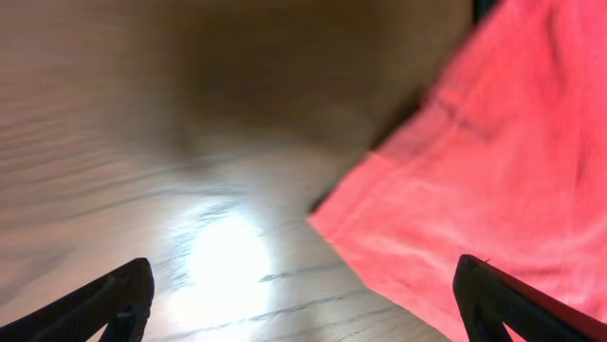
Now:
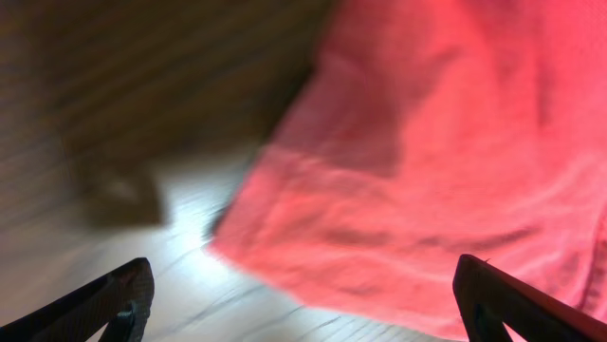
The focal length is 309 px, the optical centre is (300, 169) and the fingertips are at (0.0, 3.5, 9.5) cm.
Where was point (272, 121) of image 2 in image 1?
[380, 137]
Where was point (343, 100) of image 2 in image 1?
[434, 133]
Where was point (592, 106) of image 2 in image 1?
out of view
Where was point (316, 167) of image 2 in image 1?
[403, 177]
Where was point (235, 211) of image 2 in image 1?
[335, 195]
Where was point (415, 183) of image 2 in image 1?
[473, 207]
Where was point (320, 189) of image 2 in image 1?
[401, 194]
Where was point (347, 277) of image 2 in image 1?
[404, 271]
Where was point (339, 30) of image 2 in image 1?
[440, 86]
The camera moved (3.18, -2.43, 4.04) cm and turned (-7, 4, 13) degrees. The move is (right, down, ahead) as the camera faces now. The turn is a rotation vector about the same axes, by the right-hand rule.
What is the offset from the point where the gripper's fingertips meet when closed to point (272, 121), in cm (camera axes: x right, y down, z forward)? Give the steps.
Same point in image 1: (380, 137)
Lens distortion: small
Without the rotation = (380, 137) rotated by (7, -4, -13) degrees = (346, 84)
Shift in x = 346 - 272 = 74 px
Pixels from centre = 346 - 300 = 46 px
Depth = (focal length * move right - pixels from centre * move ahead) / shift = (309 * 3.18 - 46 * 4.04) / 74 = (982.62 - 185.84) / 74 = 796.78 / 74 = 10.8 cm
Right of the camera = (x - centre x) * depth / focal length = (272 - 300) * 10.8 / 309 = -1.0 cm
Down from the camera = (y - centre y) * depth / focal length = (121 - 169) * 10.8 / 309 = -1.7 cm
Offset = (right, down, depth) - fingertips = (-1.0, -1.7, 10.8) - (0.0, 3.5, 9.5) = (-1.0, -5.2, 1.3) cm
Between the fingers? no
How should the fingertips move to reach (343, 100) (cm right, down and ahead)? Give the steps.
Same point in image 1: (434, 133)
Lens distortion: small
Without the rotation = (434, 133) rotated by (7, -4, -13) degrees = (397, 69)
Shift in x = 397 - 343 = 54 px
Pixels from centre = 397 - 300 = 97 px
Depth = (focal length * move right - pixels from centre * move ahead) / shift = (309 * 3.18 - 97 * 4.04) / 54 = (982.62 - 391.88) / 54 = 590.74 / 54 = 10.9 cm
Right of the camera = (x - centre x) * depth / focal length = (343 - 300) * 10.9 / 309 = 1.5 cm
Down from the camera = (y - centre y) * depth / focal length = (100 - 169) * 10.9 / 309 = -2.4 cm
Offset = (right, down, depth) - fingertips = (1.5, -2.4, 10.9) - (0.0, 3.5, 9.5) = (1.5, -5.9, 1.4) cm
Between the fingers? no
